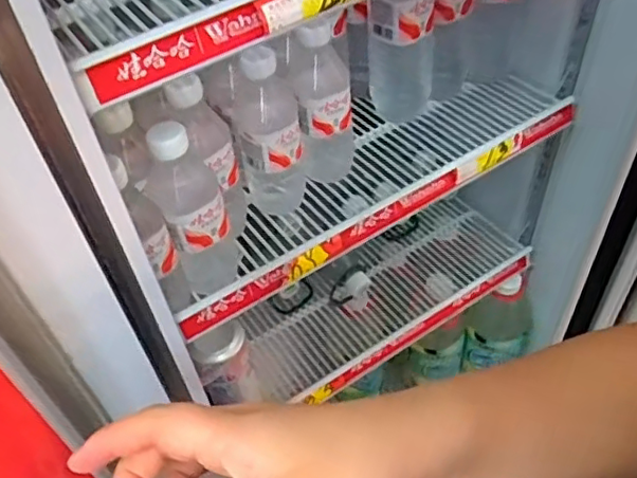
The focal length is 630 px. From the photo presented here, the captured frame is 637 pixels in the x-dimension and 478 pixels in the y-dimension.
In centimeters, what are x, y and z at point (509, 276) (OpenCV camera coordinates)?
(26.1, 5.1, 87.3)

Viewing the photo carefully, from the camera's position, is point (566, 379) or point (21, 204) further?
point (21, 204)

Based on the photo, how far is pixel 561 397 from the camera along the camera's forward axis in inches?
11.26

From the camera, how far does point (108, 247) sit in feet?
1.28

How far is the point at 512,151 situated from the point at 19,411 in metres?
0.55

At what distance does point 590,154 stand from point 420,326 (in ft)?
1.08

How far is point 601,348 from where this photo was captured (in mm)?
314

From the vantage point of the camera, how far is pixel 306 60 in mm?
598

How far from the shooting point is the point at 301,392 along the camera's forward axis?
781mm

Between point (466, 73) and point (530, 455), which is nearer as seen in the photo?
point (530, 455)

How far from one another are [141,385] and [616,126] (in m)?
0.68

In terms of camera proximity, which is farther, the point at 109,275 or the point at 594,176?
the point at 594,176

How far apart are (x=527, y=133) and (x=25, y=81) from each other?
536 millimetres

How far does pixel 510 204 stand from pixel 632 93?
0.721 feet

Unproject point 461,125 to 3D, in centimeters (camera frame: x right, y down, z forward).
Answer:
(17.7, -14.1, 78.8)

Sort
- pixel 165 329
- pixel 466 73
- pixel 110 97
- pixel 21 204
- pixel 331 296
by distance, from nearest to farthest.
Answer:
pixel 21 204 → pixel 110 97 → pixel 165 329 → pixel 466 73 → pixel 331 296

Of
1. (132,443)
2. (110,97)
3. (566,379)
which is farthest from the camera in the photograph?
(110,97)

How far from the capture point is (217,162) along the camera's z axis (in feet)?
1.86

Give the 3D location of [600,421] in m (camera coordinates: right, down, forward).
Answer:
(0.125, 0.081, 0.285)

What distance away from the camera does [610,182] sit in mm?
889

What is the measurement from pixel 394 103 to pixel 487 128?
0.15m

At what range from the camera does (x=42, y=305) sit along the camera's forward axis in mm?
383

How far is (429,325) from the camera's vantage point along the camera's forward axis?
82.8 cm
